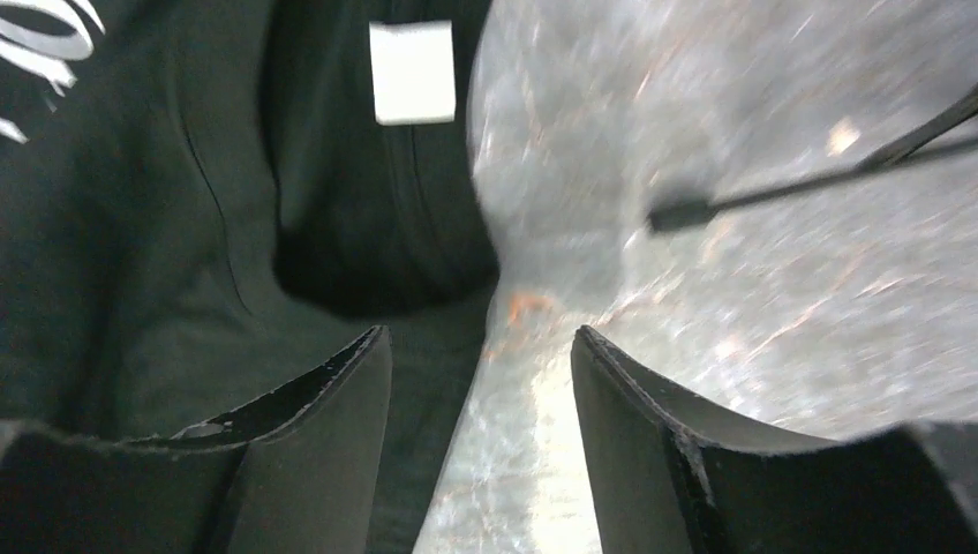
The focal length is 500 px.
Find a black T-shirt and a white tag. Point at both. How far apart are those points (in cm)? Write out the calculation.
Black T-shirt: pixel (235, 224), depth ≈ 19.0 cm
White tag: pixel (412, 58), depth ≈ 16.6 cm
Difference in the image plane ≈ 8.9 cm
Depth difference = 19.0 − 16.6 = 2.4 cm
Total distance = √(difference in the image plane² + depth difference²) = √(8.9² + 2.4²) = 9.2 cm
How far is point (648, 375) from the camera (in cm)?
10.3
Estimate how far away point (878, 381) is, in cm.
19.6
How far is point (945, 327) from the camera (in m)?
0.19
